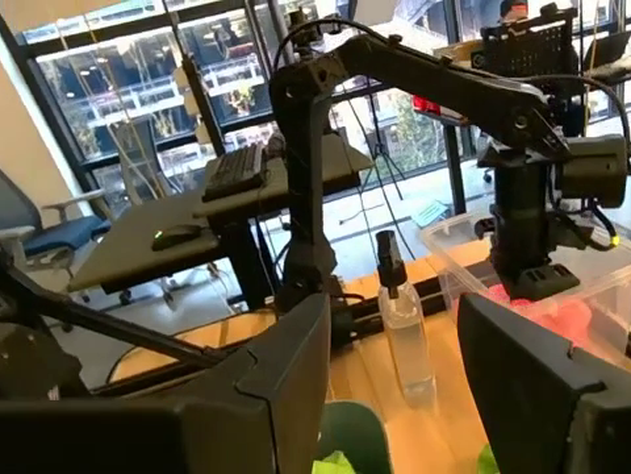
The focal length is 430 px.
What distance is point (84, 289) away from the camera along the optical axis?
1.051m

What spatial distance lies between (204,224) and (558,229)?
88.7cm

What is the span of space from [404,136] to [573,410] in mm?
3653

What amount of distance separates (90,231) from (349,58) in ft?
9.826

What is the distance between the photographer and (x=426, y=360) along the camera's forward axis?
50.2 cm

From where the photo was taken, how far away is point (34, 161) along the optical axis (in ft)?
10.464

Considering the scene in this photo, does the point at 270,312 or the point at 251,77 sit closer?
the point at 270,312

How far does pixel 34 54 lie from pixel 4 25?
0.705ft

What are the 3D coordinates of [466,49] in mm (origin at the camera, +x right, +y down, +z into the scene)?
(781, -972, 2126)

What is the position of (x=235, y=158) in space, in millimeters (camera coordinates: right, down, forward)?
(-237, -238, 1328)

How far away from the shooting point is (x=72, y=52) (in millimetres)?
3151

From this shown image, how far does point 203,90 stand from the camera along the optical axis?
2.212 meters

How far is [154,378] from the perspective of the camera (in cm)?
69.5

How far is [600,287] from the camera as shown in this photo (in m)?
0.401

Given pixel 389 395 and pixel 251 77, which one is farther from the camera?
pixel 251 77

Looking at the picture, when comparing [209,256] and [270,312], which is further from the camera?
[209,256]

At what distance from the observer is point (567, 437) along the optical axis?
0.188ft

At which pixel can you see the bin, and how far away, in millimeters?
(615, 263), 440 millimeters
